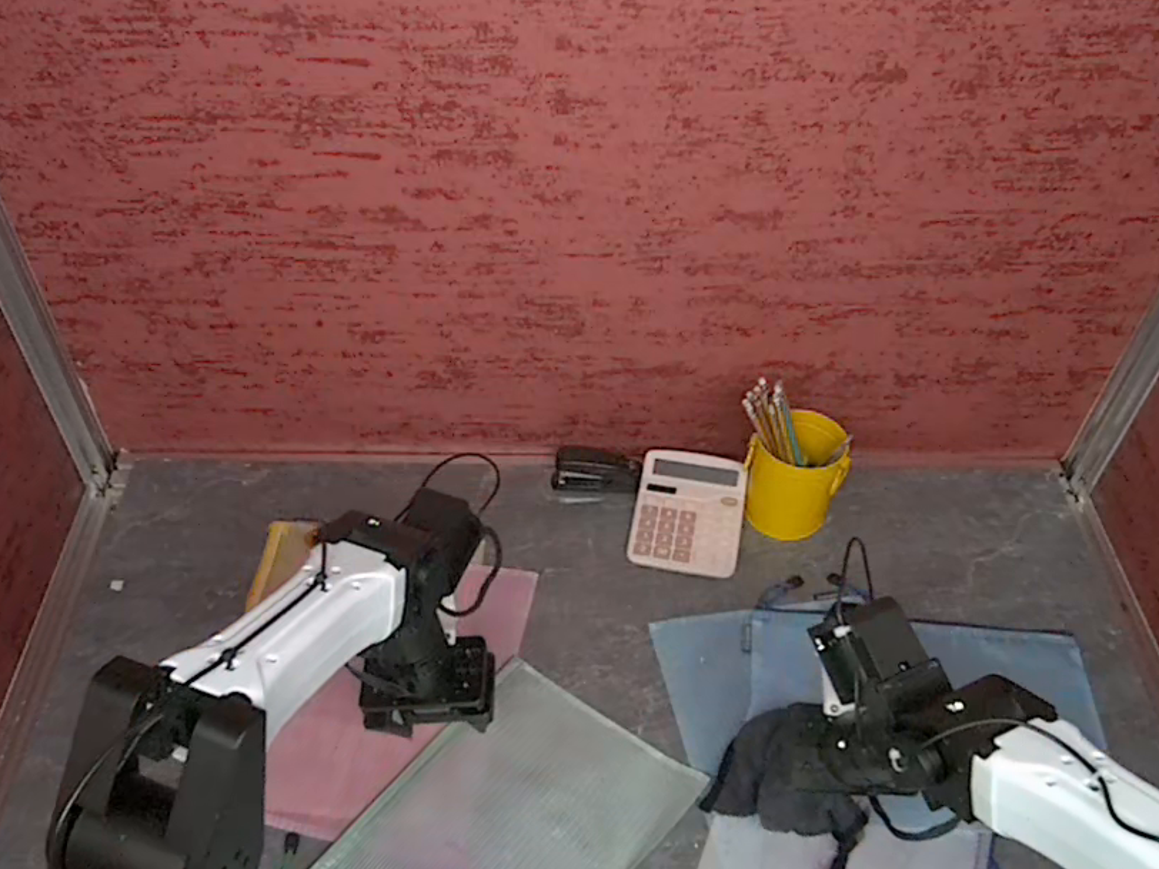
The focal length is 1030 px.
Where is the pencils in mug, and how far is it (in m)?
(768, 408), 1.056 m
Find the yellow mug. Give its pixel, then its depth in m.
(788, 497), 1.123 m
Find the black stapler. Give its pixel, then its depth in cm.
(578, 474), 120.5 cm
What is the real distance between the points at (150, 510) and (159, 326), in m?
0.210
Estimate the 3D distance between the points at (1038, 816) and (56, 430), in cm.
107.8
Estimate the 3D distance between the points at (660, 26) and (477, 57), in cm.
15.6
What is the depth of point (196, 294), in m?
1.089
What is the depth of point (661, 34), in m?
0.868
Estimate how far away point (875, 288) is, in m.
1.073
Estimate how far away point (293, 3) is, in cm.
85.6
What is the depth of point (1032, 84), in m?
0.911
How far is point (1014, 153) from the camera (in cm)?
96.0
